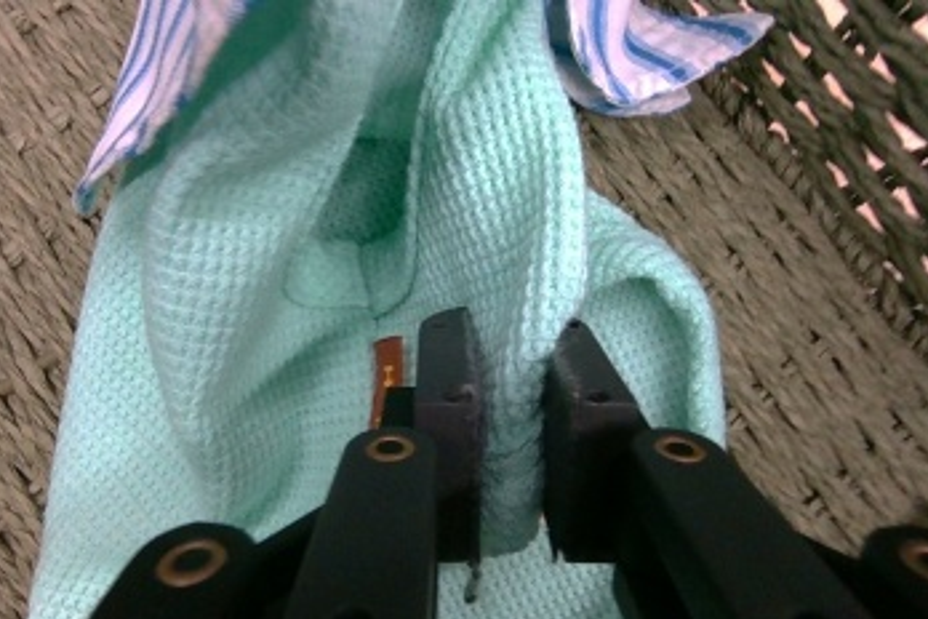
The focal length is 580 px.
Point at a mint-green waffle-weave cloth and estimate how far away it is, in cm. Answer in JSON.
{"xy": [356, 196], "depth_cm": 11.2}
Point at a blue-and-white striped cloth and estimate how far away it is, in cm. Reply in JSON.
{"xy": [633, 52], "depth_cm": 12.8}
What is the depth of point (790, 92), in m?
0.13
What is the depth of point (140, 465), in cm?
9.9
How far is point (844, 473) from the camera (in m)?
0.14
